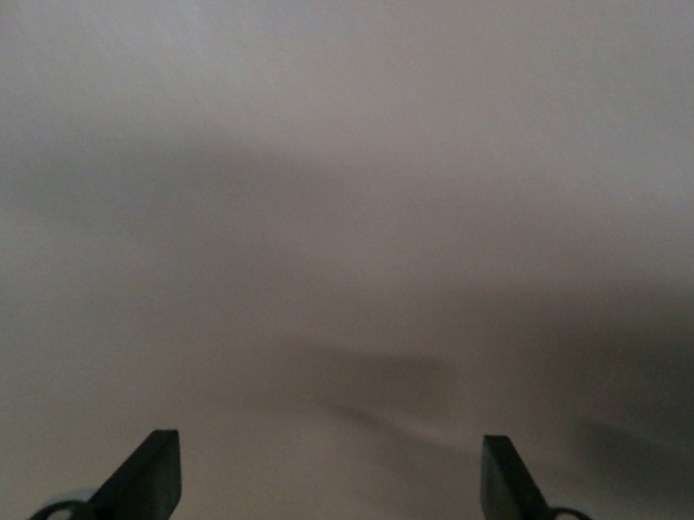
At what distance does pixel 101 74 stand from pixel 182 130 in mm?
41

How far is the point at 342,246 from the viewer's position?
21.1cm

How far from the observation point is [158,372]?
0.232m

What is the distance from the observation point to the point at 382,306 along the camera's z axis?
21.2cm

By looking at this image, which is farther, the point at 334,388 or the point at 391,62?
the point at 334,388

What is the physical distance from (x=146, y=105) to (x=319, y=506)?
18.9 centimetres

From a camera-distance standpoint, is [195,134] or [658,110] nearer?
[658,110]

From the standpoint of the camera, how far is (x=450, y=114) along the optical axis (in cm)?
19.6

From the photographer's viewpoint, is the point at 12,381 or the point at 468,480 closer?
the point at 468,480

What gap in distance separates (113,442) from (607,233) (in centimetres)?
23.5

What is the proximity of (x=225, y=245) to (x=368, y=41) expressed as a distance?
100mm

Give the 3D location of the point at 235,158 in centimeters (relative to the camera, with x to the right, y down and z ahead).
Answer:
(-4.5, -4.2, 21.1)

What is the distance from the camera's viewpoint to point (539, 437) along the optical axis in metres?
0.211

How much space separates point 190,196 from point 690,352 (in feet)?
0.697

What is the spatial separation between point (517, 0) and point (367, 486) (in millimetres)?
207

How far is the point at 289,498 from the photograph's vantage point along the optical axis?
232 mm

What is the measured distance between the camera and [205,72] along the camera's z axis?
0.679ft

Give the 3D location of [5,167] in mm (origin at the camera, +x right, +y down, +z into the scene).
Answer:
(-148, -40, 226)

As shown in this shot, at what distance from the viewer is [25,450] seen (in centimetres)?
24.8

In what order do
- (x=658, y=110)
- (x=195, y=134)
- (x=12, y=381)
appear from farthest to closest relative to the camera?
(x=12, y=381) → (x=195, y=134) → (x=658, y=110)

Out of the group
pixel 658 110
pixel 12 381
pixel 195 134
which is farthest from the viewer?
pixel 12 381

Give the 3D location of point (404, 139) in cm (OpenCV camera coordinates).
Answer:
(2.3, -4.7, 20.0)

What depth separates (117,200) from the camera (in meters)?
0.221
